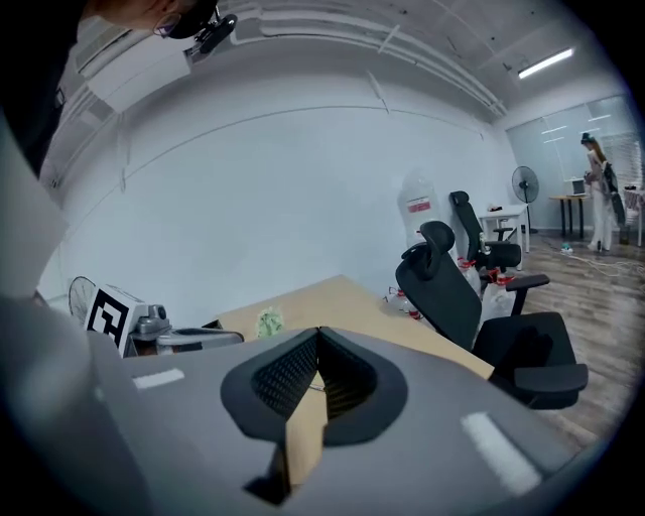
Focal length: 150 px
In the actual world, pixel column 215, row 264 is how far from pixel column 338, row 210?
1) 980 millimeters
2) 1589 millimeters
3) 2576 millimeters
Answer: 1
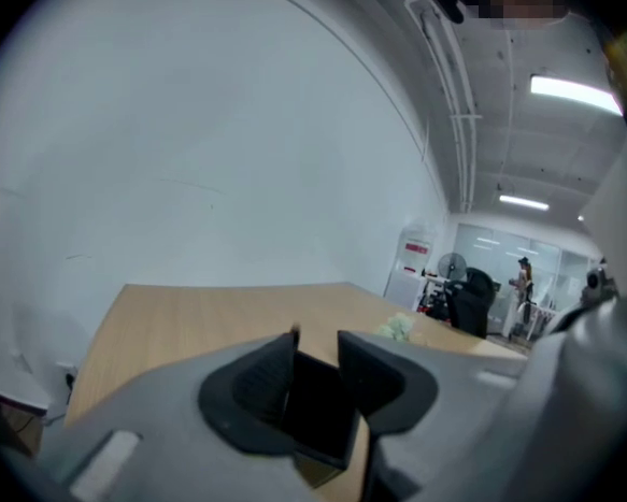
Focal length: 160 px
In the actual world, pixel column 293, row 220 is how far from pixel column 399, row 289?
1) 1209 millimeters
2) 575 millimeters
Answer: 1
